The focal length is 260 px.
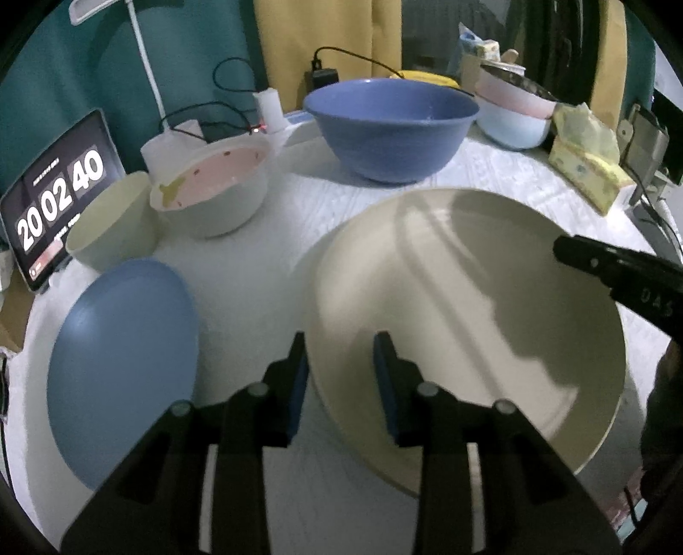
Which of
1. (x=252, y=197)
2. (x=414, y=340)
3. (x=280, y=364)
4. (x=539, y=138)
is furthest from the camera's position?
(x=539, y=138)

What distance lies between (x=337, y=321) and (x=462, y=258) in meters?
0.106

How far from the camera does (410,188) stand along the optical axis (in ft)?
0.789

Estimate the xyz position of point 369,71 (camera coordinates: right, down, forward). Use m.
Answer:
(0.049, -0.336, 0.334)

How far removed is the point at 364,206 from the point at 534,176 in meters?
0.229

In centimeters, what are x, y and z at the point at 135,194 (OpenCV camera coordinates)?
(-23.1, -9.3, 22.0)

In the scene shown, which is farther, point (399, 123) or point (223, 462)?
point (399, 123)

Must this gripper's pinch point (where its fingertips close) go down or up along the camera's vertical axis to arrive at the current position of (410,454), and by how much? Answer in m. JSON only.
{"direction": "down", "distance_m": 0.046}

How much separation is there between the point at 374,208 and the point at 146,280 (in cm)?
19.4

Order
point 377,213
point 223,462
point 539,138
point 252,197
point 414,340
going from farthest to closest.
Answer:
point 539,138 > point 252,197 > point 377,213 > point 414,340 > point 223,462

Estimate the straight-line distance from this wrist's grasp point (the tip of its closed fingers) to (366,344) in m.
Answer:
0.014

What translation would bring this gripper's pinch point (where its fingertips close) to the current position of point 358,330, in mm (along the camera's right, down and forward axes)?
(10, -6, 4)

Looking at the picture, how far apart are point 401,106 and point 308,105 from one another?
128mm

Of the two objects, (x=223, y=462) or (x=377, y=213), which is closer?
(x=223, y=462)

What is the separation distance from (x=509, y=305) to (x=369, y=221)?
0.115 m

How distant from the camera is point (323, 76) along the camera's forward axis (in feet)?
0.901

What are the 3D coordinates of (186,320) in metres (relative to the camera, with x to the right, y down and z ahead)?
(-0.104, 0.031, 0.156)

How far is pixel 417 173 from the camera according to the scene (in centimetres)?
21.4

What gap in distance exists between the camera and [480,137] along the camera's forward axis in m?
0.302

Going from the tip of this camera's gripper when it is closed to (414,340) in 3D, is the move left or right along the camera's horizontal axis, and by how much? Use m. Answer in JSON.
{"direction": "right", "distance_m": 0.043}

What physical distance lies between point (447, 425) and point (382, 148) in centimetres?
18.4

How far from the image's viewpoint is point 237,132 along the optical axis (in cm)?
35.4

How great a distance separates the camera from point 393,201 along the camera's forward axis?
16.7 cm

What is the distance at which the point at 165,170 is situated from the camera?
0.910 feet

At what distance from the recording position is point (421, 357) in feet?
0.445

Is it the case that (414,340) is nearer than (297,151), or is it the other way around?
(414,340)

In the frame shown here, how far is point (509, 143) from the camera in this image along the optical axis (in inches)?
10.43
